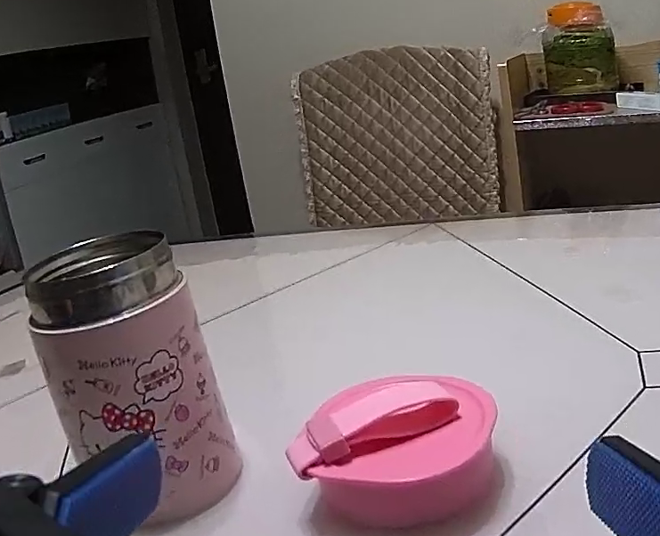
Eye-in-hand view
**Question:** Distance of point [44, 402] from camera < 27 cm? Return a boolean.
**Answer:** false

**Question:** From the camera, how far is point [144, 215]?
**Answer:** The depth is 303.4 cm.

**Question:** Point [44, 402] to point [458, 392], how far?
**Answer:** Just about 31.7 cm.

